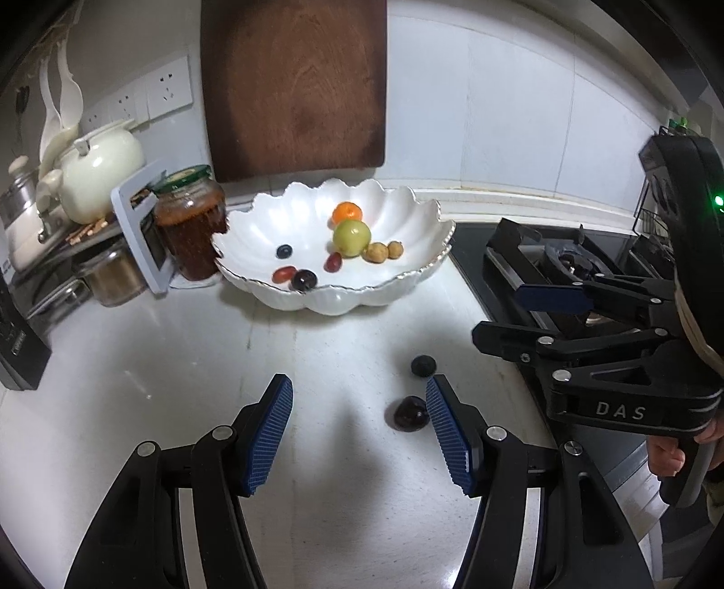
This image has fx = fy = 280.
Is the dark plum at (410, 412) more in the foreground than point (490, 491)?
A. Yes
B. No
B
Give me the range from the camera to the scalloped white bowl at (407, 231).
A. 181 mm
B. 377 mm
B
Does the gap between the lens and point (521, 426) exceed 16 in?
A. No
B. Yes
A
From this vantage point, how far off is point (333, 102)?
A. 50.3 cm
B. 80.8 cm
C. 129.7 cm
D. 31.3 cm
D
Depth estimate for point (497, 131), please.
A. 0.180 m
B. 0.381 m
B
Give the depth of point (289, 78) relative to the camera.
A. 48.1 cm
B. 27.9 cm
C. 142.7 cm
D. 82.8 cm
B
